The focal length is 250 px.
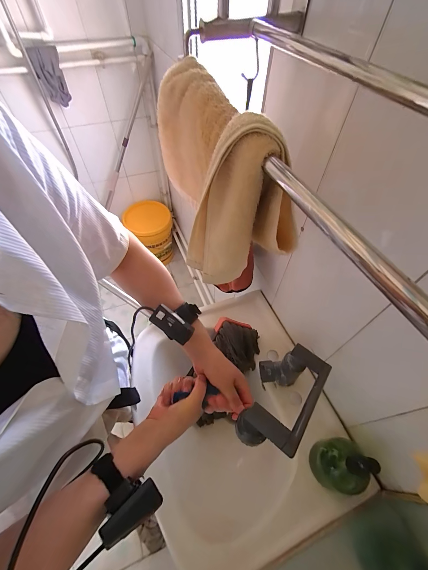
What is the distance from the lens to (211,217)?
289 millimetres

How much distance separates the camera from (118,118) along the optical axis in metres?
1.177

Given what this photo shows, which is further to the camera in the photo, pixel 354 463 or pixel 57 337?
pixel 354 463

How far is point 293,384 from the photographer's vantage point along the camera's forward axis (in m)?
0.593

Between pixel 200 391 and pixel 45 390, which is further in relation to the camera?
pixel 200 391

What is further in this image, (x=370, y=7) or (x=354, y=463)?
(x=354, y=463)

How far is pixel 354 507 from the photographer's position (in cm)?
45.4

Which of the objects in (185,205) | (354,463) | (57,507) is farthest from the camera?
(185,205)

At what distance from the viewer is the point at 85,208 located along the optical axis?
0.964 ft

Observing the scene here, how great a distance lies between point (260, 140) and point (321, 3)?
0.280 meters

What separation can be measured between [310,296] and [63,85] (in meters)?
1.225

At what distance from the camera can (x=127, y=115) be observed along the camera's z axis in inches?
46.38

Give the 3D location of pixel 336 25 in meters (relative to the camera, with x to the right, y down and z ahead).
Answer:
(0.171, -0.362, 0.345)

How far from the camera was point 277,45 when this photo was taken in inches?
11.44

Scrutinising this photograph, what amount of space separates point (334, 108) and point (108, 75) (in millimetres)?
1066

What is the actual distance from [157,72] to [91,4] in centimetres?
27.5

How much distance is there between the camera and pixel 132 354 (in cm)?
62.8

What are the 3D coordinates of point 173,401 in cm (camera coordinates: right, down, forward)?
(-6.5, 18.8, 40.0)

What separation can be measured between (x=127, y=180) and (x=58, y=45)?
597 millimetres

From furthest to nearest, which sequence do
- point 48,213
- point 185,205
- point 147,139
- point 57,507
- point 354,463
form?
point 185,205
point 147,139
point 354,463
point 57,507
point 48,213

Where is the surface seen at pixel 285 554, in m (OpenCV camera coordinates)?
(0.120, 0.451, 0.413)

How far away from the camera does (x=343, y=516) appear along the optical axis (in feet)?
1.461

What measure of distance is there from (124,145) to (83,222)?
3.877ft
